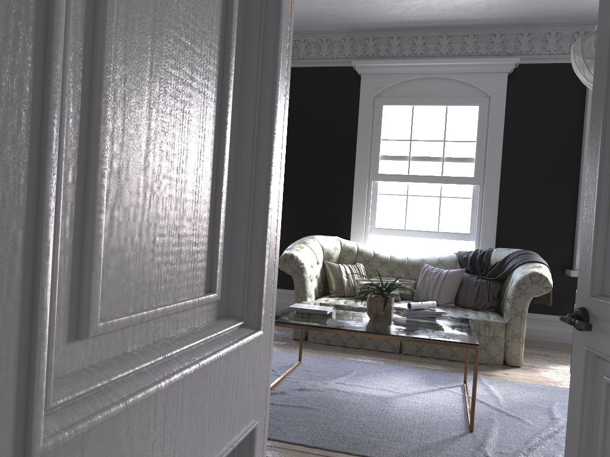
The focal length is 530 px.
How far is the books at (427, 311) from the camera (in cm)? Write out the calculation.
Endpoints: (404, 309), (445, 312)
Real size ≈ 32.6 cm
Apparent size = √((445 − 404)² + (312 − 309)²) = 41 px
Distance = focal length × real size / apparent size = 530 × 32.6 / 41 = 421.4 cm
